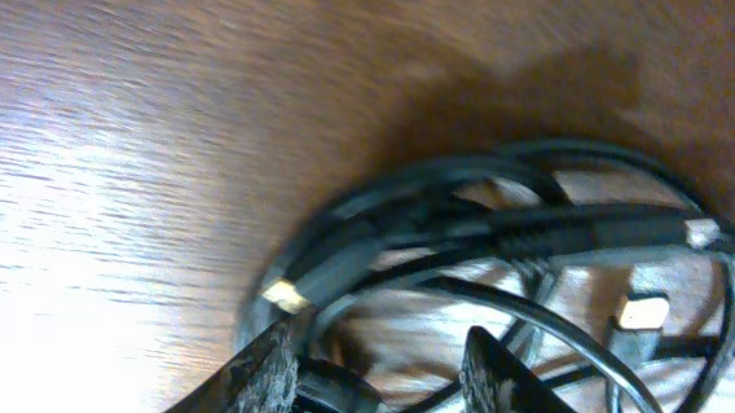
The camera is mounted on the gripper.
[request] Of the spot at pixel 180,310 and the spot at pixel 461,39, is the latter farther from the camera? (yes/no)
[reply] No.
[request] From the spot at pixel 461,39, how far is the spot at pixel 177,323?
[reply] 12.8 cm.
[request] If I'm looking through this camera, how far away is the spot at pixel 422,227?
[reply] 10.5 cm.
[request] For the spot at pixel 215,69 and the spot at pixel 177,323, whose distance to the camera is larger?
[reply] The spot at pixel 177,323.
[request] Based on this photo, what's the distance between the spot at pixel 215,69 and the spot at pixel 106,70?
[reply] 2.6 cm.
